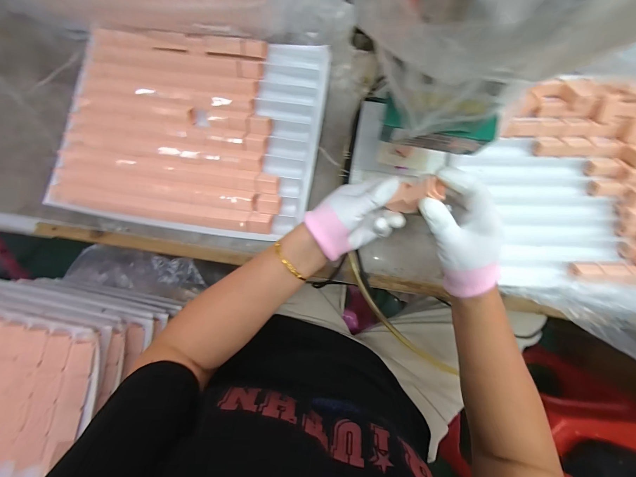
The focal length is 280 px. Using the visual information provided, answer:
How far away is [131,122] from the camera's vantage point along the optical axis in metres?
0.428

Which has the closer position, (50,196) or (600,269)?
(600,269)

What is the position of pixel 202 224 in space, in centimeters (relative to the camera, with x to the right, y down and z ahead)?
(-17.7, -2.2, 43.4)

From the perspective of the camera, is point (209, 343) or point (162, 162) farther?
point (162, 162)

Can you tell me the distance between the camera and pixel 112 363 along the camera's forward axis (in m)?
0.381

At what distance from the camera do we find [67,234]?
0.414 metres

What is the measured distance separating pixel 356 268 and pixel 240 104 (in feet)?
0.996

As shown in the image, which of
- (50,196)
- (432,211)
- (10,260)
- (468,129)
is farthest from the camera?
(10,260)

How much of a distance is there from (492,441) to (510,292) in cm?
18.1

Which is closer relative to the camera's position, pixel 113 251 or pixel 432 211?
pixel 432 211

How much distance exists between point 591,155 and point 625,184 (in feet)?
0.186

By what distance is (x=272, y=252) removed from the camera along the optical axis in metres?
0.321

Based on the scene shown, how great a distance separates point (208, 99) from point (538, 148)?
49.5 cm

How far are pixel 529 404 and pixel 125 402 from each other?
402 mm

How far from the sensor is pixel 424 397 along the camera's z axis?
0.454m

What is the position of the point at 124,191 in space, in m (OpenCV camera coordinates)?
(-0.289, -0.070, 0.423)

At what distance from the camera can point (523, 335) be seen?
0.481 meters

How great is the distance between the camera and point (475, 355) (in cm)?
31.6

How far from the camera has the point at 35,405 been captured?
0.332 metres

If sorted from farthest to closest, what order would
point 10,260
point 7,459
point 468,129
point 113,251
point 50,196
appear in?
point 10,260
point 113,251
point 50,196
point 7,459
point 468,129

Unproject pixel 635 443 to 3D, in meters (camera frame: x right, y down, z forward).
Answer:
(0.594, 0.384, 0.529)

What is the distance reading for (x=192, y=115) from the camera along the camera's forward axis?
0.434 metres

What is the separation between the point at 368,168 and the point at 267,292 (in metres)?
0.214
